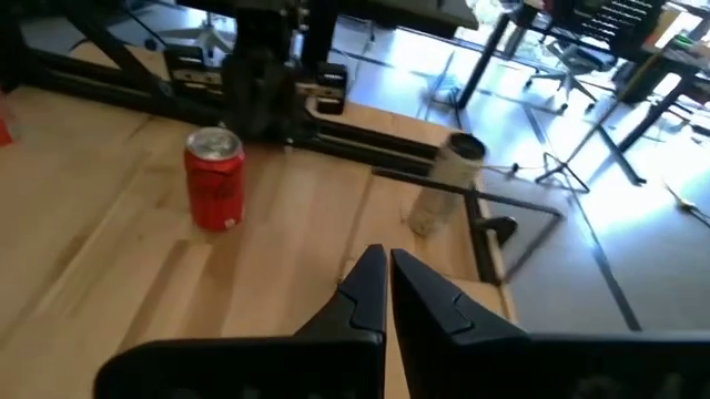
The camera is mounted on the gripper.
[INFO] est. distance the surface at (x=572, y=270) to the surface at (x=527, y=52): 244 centimeters
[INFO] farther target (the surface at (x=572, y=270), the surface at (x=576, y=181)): the surface at (x=576, y=181)
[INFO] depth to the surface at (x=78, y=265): 39 centimeters
